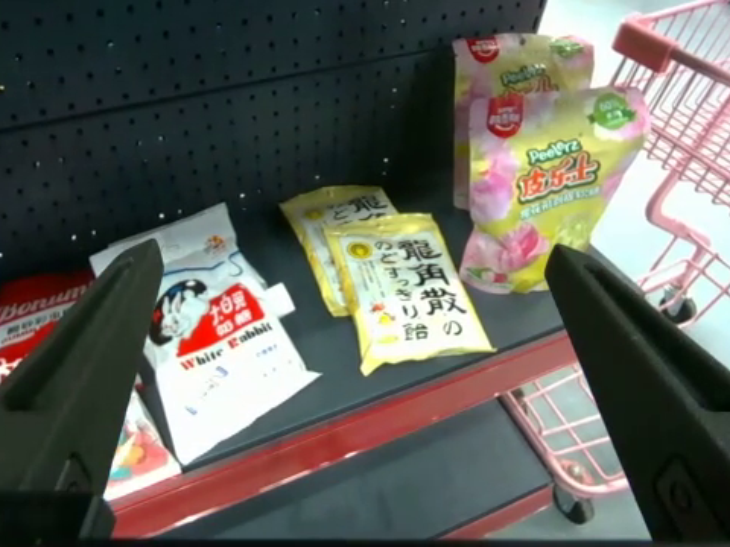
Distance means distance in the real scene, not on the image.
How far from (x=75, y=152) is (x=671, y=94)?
59.7 centimetres

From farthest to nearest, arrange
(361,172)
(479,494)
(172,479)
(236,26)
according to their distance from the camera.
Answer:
(479,494) → (361,172) → (236,26) → (172,479)

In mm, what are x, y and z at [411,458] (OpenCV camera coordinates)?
(74, 306, 830)

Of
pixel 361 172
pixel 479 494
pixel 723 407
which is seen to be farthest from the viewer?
pixel 479 494

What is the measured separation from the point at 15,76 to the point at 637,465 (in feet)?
1.66

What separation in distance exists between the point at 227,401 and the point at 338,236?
0.725 ft

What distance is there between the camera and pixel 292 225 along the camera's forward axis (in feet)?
1.92

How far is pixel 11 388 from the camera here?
76 millimetres

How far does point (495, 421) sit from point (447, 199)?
0.44 metres

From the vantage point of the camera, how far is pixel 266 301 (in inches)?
18.60

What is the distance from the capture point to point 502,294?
554 millimetres

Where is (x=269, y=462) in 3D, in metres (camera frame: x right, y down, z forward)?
(-0.084, 0.165, 0.426)

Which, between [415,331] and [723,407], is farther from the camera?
[415,331]

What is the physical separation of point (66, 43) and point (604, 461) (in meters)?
1.03

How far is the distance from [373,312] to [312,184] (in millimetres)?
211

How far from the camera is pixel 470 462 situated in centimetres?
83.8

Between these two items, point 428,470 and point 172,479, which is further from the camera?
point 428,470

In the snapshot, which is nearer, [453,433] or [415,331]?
[415,331]

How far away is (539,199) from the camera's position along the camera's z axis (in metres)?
0.50

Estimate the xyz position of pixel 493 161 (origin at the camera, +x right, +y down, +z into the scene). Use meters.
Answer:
(0.114, -0.101, 0.465)

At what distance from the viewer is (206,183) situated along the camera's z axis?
550 millimetres

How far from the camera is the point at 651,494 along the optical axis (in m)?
0.09

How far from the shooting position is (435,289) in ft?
1.71
